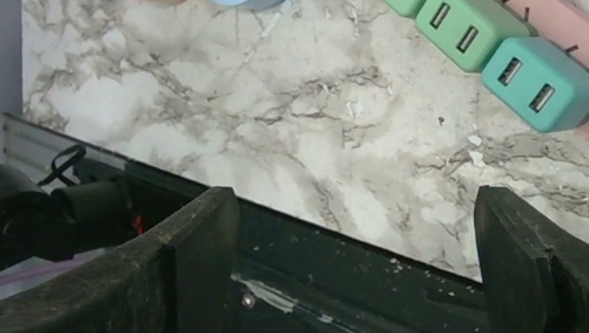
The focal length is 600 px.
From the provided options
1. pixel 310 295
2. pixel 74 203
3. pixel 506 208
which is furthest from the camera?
pixel 74 203

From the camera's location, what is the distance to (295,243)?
455 millimetres

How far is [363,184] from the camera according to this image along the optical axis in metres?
0.399

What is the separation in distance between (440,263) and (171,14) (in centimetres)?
32.1

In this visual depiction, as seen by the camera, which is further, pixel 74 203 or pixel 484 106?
pixel 74 203

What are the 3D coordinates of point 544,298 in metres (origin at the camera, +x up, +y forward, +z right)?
(-0.020, 0.087, 0.038)

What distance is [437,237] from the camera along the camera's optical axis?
1.187 feet

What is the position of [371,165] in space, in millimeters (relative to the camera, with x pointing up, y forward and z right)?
(1, 392, 52)

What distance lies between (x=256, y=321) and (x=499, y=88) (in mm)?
316

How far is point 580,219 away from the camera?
0.969 feet

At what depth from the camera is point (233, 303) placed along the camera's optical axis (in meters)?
0.509

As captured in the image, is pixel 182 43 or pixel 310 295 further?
pixel 182 43

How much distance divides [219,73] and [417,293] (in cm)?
23.8

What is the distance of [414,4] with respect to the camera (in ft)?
0.874

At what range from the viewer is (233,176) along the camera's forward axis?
0.496 meters

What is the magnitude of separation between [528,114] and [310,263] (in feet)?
0.806

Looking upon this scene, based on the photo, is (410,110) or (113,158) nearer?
(410,110)

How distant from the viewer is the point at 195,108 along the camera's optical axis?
52.2 centimetres

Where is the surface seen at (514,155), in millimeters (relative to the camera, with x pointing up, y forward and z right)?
(6, 318, 123)

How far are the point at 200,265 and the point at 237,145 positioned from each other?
0.368 metres

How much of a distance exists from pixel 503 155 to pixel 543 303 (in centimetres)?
24.8

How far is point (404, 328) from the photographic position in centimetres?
38.9

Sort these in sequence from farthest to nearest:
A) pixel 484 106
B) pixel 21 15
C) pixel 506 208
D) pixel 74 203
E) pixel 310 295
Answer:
pixel 21 15
pixel 74 203
pixel 310 295
pixel 484 106
pixel 506 208
